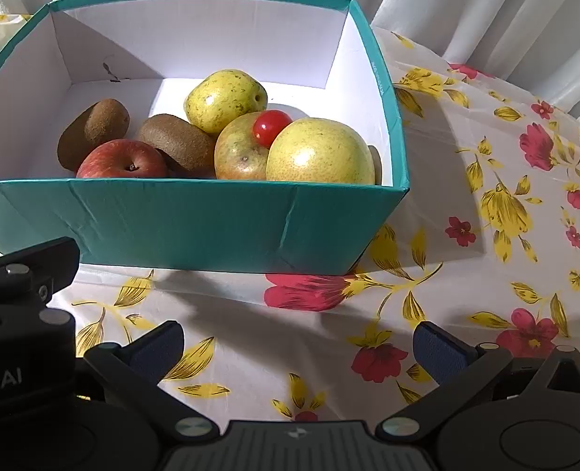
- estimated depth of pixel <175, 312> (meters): 0.221
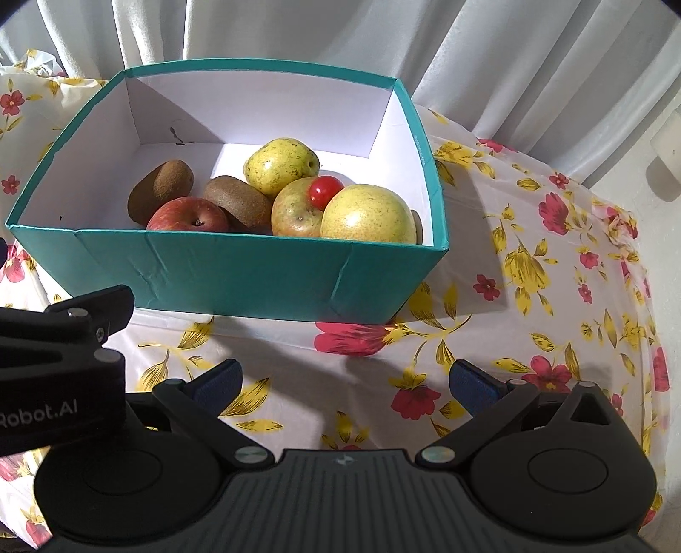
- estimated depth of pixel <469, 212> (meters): 0.340
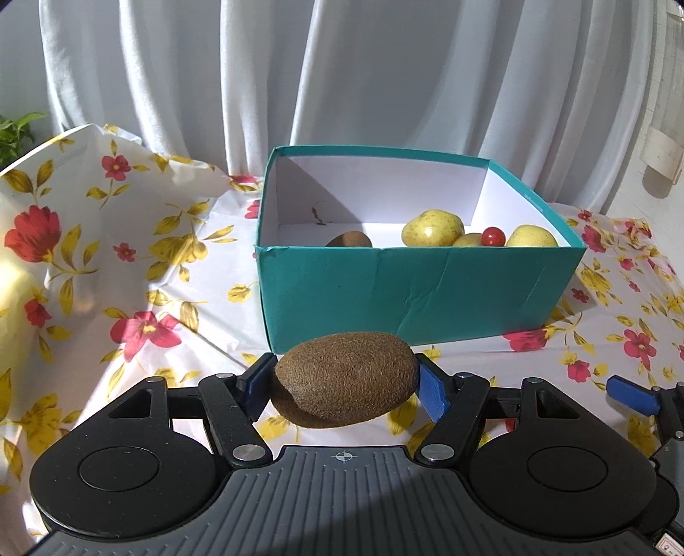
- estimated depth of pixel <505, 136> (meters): 0.483
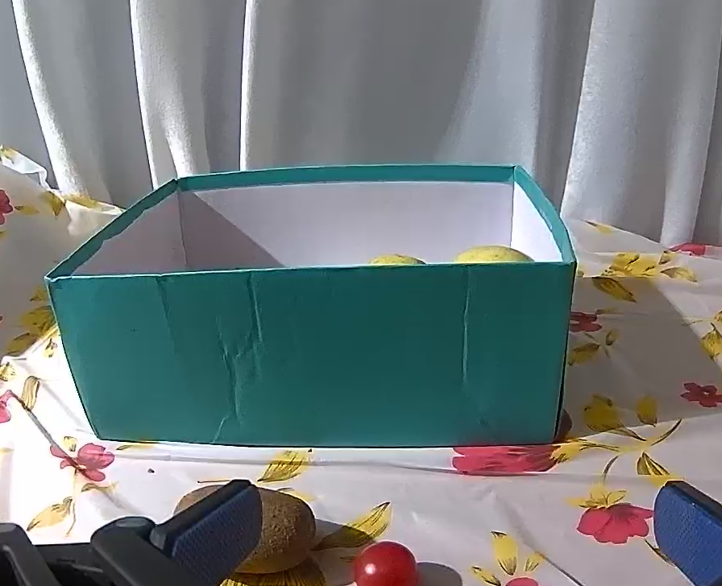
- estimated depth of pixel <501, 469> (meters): 0.298
